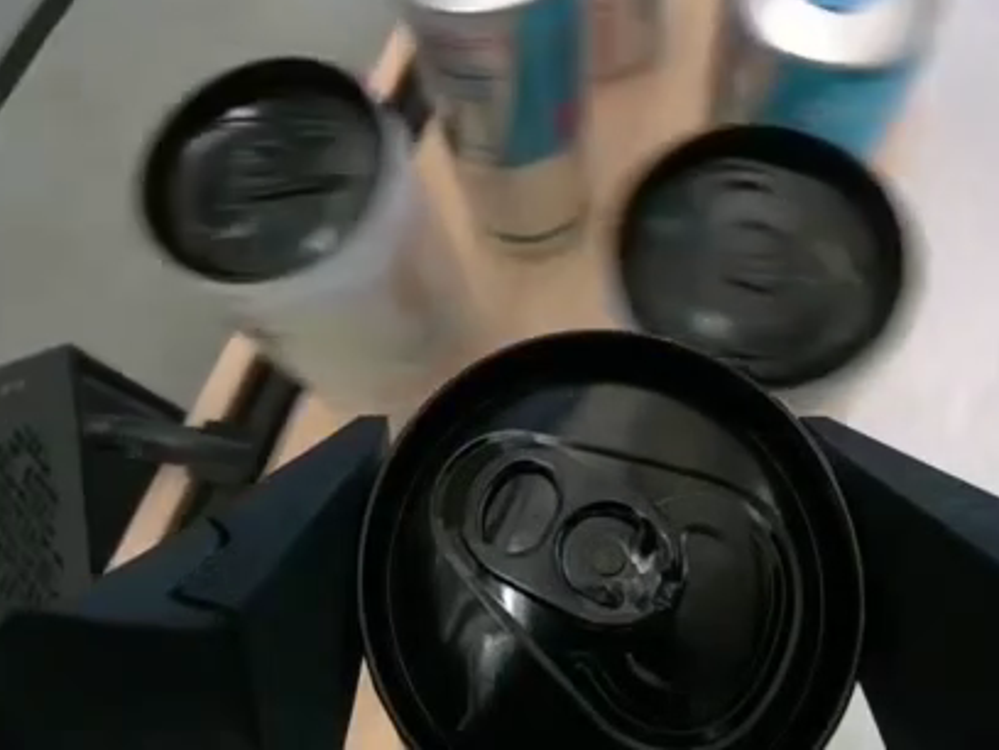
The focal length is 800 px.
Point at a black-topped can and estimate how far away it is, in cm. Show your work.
Position in the image: (760, 256)
Opposite edges: (636, 190), (895, 311)
Size in pixels = √((895 − 636)² + (311 − 190)²) = 286 px
Real size ≈ 5.3 cm
Distance from the camera = focal length × real size ÷ size in pixels = 800 × 5.3 ÷ 286 = 14.8 cm
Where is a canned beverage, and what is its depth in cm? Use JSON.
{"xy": [606, 562], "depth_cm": 8.4}
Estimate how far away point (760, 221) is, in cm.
15.2
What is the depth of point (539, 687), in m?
0.082
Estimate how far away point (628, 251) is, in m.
0.154
